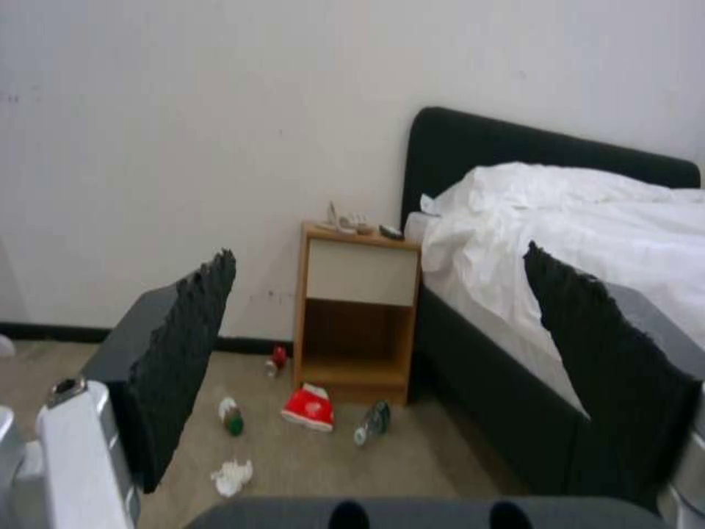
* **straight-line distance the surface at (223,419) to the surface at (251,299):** 493 millimetres.
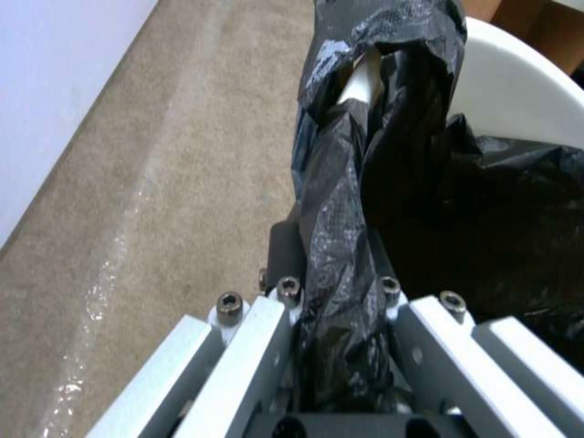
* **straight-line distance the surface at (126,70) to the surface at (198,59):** 189 millimetres.
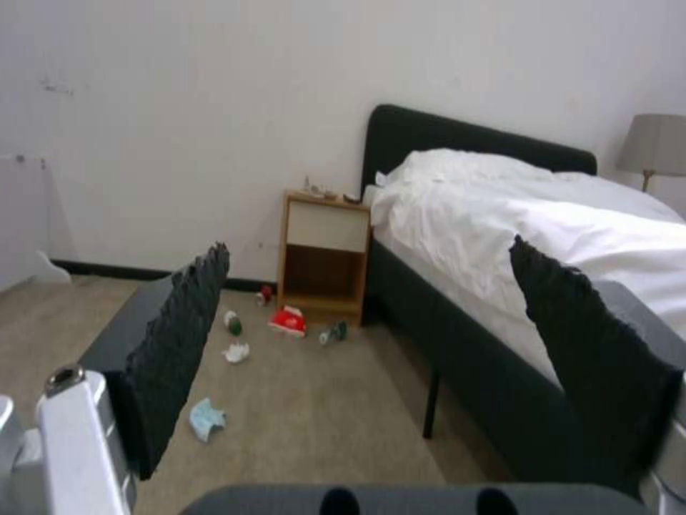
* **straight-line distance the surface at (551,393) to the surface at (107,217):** 1884 millimetres.
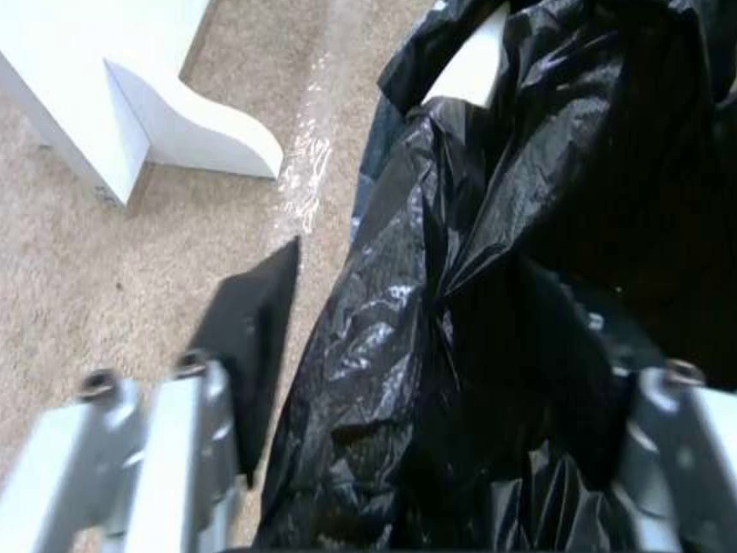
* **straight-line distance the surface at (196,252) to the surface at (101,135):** 108 millimetres.
